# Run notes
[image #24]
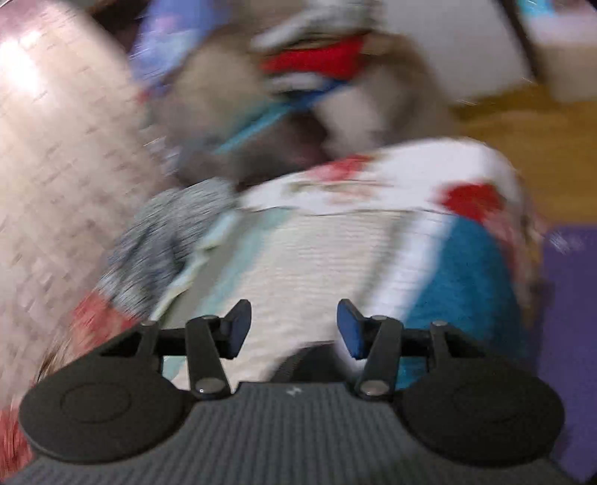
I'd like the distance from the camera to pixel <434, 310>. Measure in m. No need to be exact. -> 0.20
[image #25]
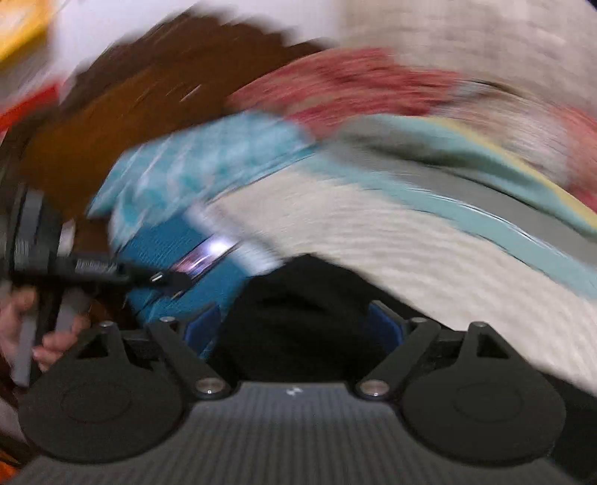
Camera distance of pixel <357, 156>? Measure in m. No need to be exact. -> 0.75
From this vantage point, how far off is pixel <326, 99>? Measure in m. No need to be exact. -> 0.85
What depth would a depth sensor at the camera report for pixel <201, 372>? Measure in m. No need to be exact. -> 0.06
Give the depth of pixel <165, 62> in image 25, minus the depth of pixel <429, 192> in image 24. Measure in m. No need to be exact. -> 0.43
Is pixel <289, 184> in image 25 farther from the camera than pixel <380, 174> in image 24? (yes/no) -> yes
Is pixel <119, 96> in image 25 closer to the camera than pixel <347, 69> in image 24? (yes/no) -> no
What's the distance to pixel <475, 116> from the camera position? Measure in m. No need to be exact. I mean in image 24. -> 1.18
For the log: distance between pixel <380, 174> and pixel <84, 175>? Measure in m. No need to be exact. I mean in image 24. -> 1.38
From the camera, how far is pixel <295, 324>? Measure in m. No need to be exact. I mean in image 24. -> 0.32
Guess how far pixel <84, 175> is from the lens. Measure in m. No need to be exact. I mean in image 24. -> 1.09
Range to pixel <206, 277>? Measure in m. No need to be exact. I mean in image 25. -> 0.42
